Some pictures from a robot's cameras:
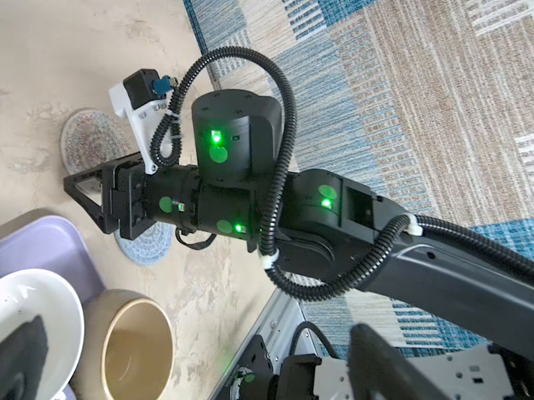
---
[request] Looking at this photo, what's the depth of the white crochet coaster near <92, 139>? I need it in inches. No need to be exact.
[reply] 14 in.
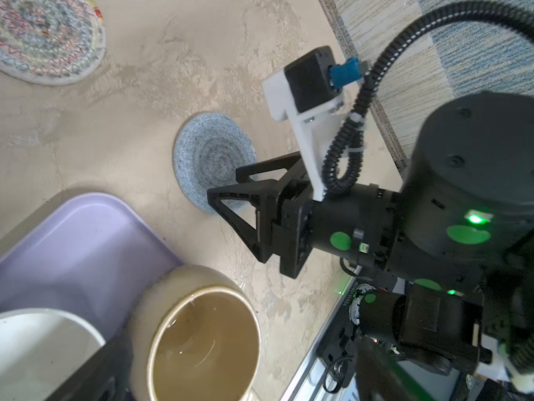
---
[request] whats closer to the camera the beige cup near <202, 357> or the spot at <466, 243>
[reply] The spot at <466, 243>.
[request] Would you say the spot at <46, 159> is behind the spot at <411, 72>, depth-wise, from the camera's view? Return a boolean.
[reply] False
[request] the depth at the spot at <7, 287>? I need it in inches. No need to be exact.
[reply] 7 in.
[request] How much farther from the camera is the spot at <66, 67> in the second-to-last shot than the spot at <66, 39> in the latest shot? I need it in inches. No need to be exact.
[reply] 6 in.
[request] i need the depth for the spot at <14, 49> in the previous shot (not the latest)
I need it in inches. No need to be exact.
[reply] 12 in.
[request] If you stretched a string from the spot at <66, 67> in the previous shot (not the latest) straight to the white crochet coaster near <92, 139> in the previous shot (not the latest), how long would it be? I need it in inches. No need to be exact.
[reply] 4 in.
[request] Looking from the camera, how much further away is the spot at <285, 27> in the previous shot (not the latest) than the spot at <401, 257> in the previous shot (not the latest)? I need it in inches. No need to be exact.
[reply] 15 in.
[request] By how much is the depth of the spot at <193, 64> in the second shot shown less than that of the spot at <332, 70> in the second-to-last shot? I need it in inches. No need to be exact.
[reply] 14 in.
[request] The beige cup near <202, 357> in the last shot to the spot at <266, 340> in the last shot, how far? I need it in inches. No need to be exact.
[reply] 4 in.
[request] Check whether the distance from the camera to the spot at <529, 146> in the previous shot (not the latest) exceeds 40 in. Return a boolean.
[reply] False
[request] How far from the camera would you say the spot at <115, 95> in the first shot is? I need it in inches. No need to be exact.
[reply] 11 in.
